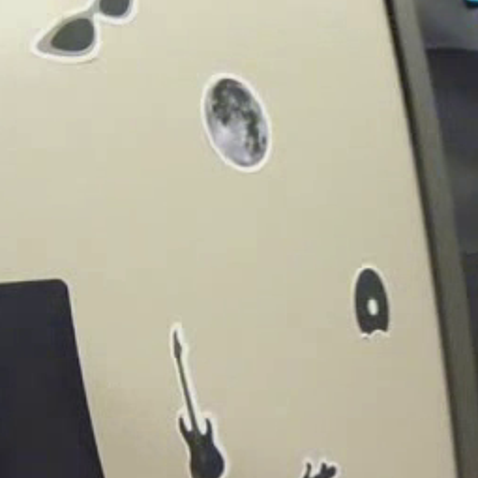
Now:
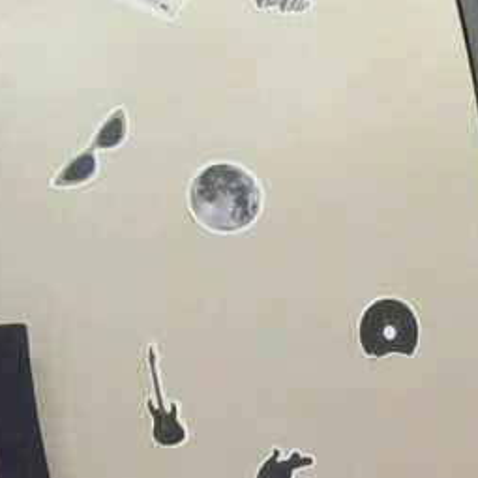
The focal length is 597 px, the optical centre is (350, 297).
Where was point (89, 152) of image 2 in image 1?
moved
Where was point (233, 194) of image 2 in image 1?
moved
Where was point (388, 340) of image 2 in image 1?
moved
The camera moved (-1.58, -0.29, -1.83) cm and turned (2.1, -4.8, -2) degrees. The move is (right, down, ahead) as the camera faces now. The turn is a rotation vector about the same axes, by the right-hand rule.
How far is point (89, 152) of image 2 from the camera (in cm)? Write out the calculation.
Same point in image 1: it moved, so can't triangulate
Depth ≈ 27.0 cm
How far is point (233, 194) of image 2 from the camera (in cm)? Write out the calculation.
Same point in image 1: it moved, so can't triangulate
Depth ≈ 30.4 cm
